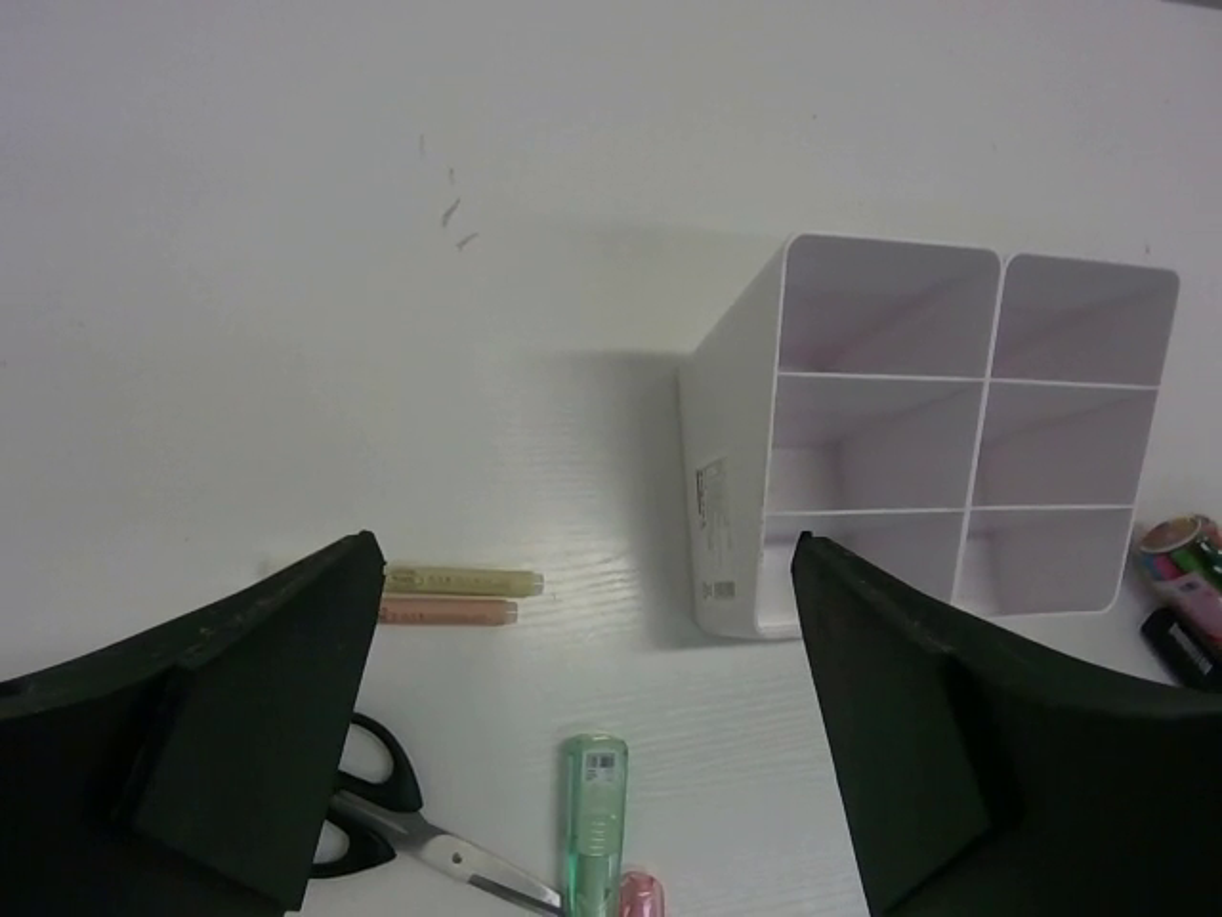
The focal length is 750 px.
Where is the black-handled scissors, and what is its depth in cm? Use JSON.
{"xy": [379, 820], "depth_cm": 30.7}
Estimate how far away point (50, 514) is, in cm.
30.5
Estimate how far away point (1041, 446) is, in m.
0.390
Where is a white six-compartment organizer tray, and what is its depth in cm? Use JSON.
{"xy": [930, 405], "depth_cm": 33.3}
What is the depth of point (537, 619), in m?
0.348
